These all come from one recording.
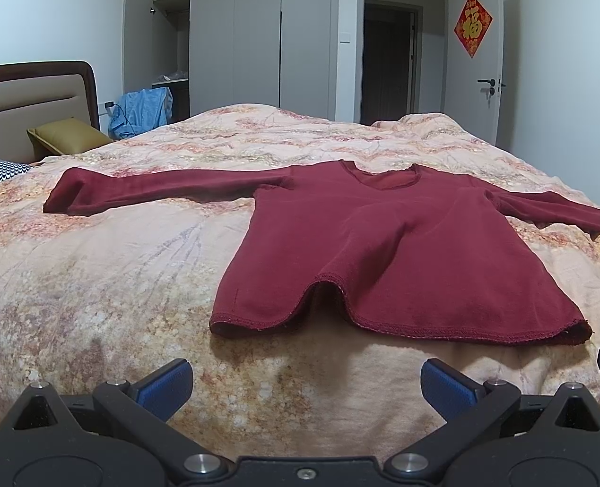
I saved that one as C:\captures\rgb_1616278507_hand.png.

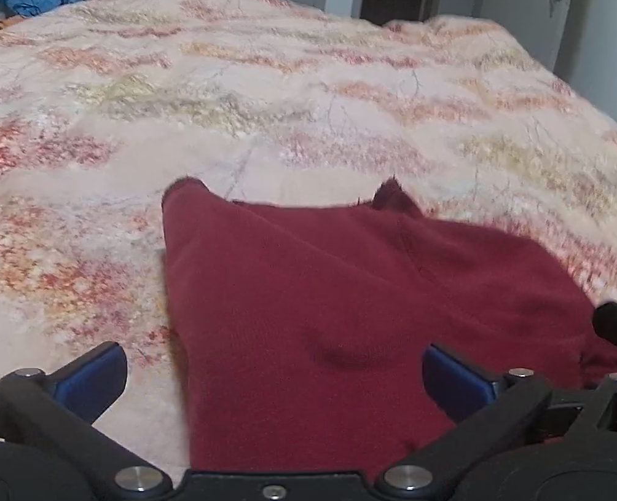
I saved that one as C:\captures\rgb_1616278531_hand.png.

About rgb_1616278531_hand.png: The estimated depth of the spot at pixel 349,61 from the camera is 34 inches.
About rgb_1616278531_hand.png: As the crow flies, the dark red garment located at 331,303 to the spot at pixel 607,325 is 5 inches.
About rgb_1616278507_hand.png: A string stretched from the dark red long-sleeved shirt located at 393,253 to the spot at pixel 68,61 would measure 91 inches.
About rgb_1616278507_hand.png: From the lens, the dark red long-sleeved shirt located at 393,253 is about 14 inches away.
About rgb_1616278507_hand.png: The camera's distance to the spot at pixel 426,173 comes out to 27 inches.
